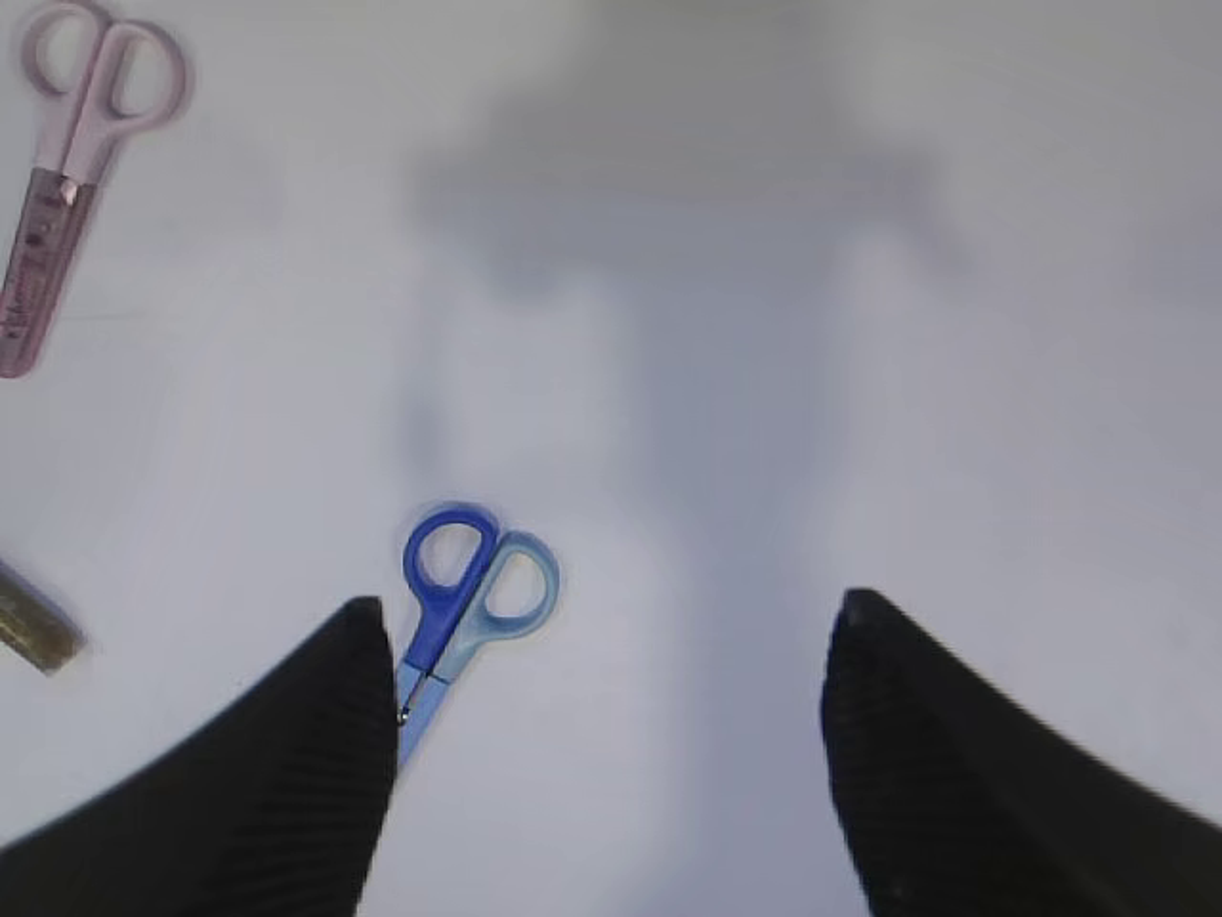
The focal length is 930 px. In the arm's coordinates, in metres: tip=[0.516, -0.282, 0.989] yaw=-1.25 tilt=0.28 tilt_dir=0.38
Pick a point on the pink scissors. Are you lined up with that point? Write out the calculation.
Pink scissors: at (83, 119)
Spot straight below the gripper: (606, 412)
Error right in the image ≈ -0.169 m
Error up in the image ≈ 0.096 m
Image right, in the arm's axes = (cos(yaw), sin(yaw)) = (cos(-1.25), sin(-1.25)) = (0.315, -0.949)
Image up, in the arm's axes = (-sin(yaw), cos(yaw)) = (0.949, 0.315)
Move = error right * image right + error up * image up = -0.169 * (0.315, -0.949) + 0.096 * (0.949, 0.315) = (0.038, 0.191) m
New position = tip + move = (0.516, -0.282) + (0.038, 0.191) = (0.554, -0.091) m
Distance to move = sqrt(0.038^2 + 0.191^2) = 0.195 m
Lined up (within 0.02 m)? 0.195 >= 0.02, so no
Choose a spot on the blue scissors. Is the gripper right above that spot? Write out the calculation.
Blue scissors: at (455, 625)
Spot straight below the gripper: (606, 412)
Error right in the image ≈ -0.052 m
Error up in the image ≈ -0.070 m
Image right, in the arm's axes = (cos(yaw), sin(yaw)) = (cos(-1.25), sin(-1.25)) = (0.315, -0.949)
Image up, in the arm's axes = (-sin(yaw), cos(yaw)) = (0.949, 0.315)
Move = error right * image right + error up * image up = -0.052 * (0.315, -0.949) + (-0.070) * (0.949, 0.315) = (-0.083, 0.027) m
New position = tip + move = (0.516, -0.282) + (-0.083, 0.027) = (0.433, -0.255) m
Distance to move = sqrt((-0.083)^2 + 0.027^2) = 0.087 m
Lined up (within 0.02 m)? 0.087 >= 0.02, so no
